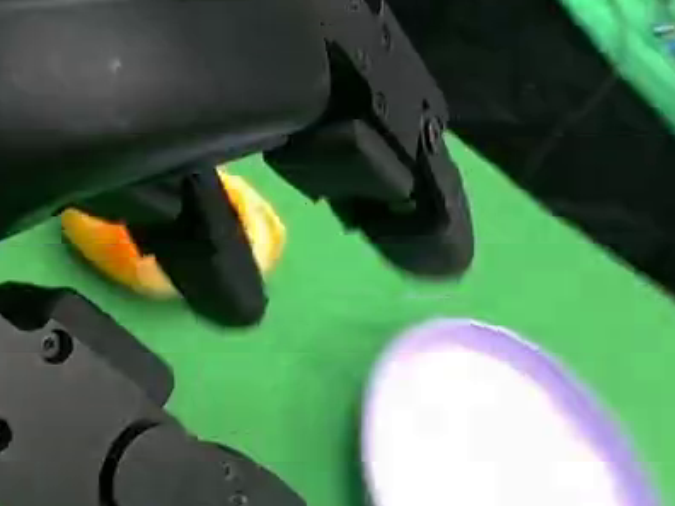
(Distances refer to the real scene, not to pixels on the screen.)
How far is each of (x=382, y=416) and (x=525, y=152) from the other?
2.072 ft

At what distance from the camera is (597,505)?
0.358 m

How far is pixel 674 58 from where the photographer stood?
33.48 inches

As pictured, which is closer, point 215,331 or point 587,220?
point 215,331

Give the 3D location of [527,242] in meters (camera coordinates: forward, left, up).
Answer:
(0.527, -0.149, 0.008)

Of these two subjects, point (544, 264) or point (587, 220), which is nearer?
point (544, 264)

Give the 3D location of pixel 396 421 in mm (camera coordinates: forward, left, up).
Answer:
(316, -28, -81)

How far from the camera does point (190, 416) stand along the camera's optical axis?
0.872 ft

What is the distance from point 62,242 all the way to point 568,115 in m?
0.694

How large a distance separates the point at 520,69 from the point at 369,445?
0.655 meters

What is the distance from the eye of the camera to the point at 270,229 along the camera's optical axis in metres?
0.325

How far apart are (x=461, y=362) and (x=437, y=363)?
0.75 inches

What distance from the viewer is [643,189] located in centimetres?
85.1

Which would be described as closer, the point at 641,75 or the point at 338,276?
the point at 338,276

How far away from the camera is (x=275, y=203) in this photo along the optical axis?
0.386 meters

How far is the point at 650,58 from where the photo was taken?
2.610ft

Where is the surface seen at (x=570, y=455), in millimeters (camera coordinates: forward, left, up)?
(372, -132, -116)

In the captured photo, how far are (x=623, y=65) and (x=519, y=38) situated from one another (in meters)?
0.124

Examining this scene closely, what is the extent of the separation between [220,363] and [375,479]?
8.3 centimetres

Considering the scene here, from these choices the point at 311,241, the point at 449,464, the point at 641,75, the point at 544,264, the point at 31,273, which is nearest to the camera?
the point at 31,273

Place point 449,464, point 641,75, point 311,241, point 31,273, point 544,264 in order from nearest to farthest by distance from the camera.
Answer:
point 31,273, point 449,464, point 311,241, point 544,264, point 641,75

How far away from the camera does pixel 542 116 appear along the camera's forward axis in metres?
0.839

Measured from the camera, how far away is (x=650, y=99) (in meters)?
0.801
